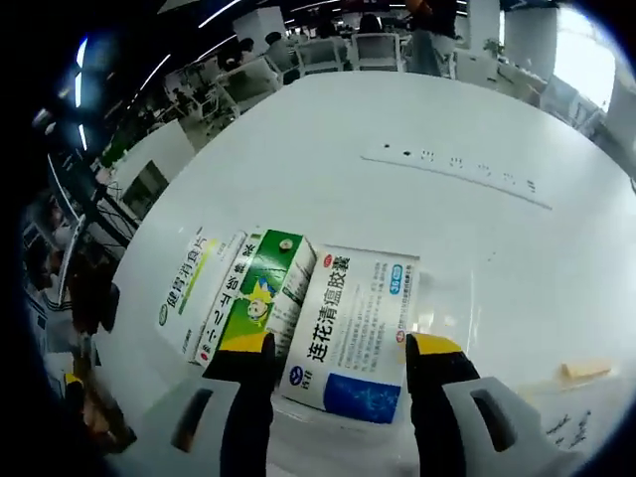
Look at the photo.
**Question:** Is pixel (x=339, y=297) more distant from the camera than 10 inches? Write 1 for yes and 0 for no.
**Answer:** 0

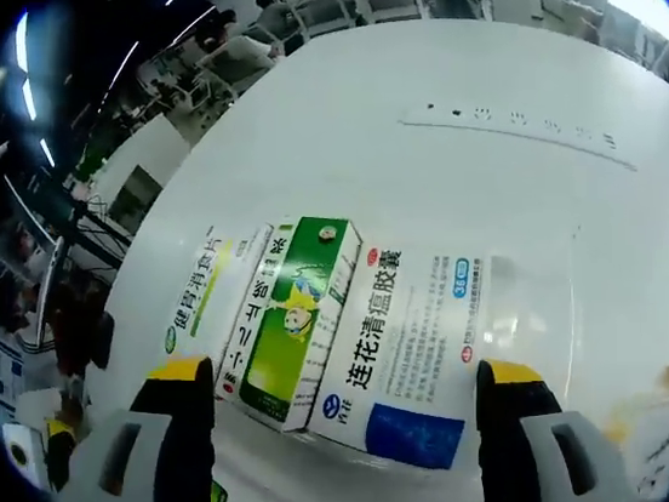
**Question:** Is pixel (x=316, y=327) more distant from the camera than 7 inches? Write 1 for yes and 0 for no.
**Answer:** 0

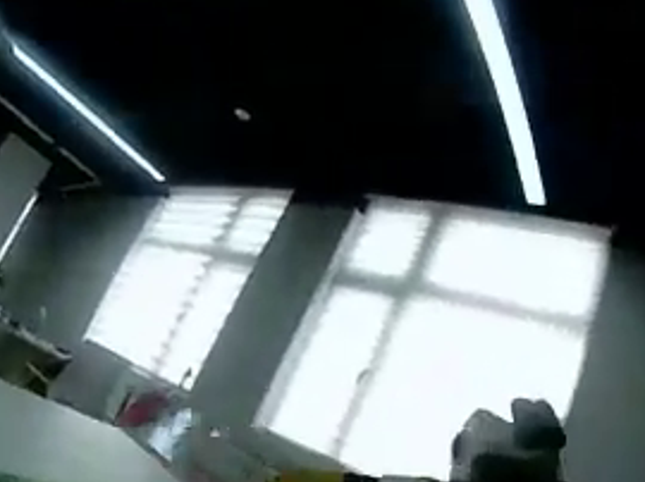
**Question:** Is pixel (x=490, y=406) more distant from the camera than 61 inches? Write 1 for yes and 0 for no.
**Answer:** 1

